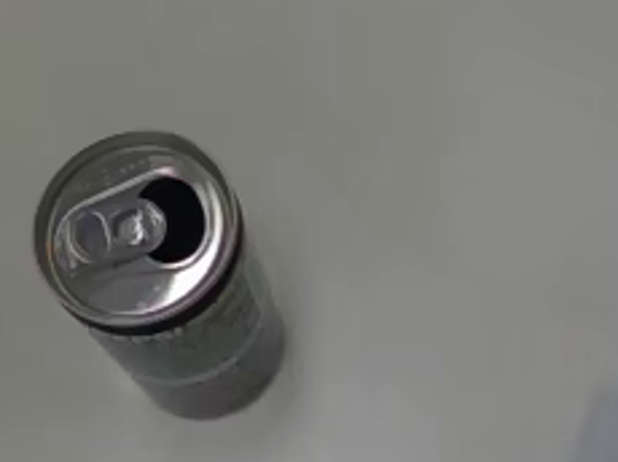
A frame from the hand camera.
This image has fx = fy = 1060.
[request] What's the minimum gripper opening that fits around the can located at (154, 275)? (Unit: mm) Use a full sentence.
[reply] The can located at (154, 275) has a width of 45mm.
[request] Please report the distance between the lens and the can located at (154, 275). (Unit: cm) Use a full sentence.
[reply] The estimated depth of the can located at (154, 275) from the camera is 26cm.
